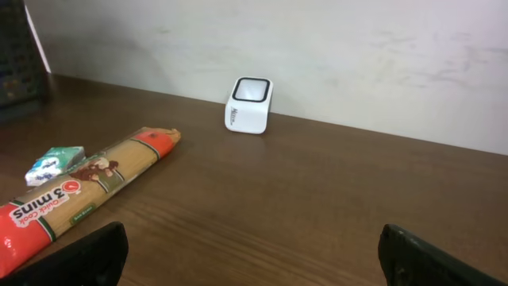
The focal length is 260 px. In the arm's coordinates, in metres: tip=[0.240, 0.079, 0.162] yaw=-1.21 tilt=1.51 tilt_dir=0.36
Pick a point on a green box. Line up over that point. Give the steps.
Green box: pixel (55, 163)
Going straight down, the gripper lands: below the picture
Gap right in the picture ≈ -0.284 m
Gap up in the picture ≈ 0.245 m
Picture right, in the arm's axes = (cos(yaw), sin(yaw)) = (cos(-1.21), sin(-1.21)) = (0.353, -0.936)
Picture up, in the arm's axes = (-sin(yaw), cos(yaw)) = (0.936, 0.353)
Move = gap right × picture right + gap up × picture up = -0.284 × (0.353, -0.936) + 0.245 × (0.936, 0.353) = (0.129, 0.352) m
New position = tip + move = (0.240, 0.079) + (0.129, 0.352) = (0.369, 0.431) m
Distance to move = √(0.129² + 0.352²) = 0.375 m
Lined up to begin with (within 0.02 m)? 0.375 ≥ 0.02, so no
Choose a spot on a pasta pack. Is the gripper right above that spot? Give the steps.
Pasta pack: pixel (79, 195)
Going straight down, the gripper lands: below the picture
Gap right in the picture ≈ -0.209 m
Gap up in the picture ≈ 0.178 m
Picture right, in the arm's axes = (cos(yaw), sin(yaw)) = (cos(-1.21), sin(-1.21)) = (0.353, -0.936)
Picture up, in the arm's axes = (-sin(yaw), cos(yaw)) = (0.936, 0.353)
Move = gap right × picture right + gap up × picture up = -0.209 × (0.353, -0.936) + 0.178 × (0.936, 0.353) = (0.093, 0.258) m
New position = tip + move = (0.240, 0.079) + (0.093, 0.258) = (0.333, 0.337) m
Distance to move = √(0.093² + 0.258²) = 0.274 m
Lined up (within 0.02 m)? 0.274 ≥ 0.02, so no
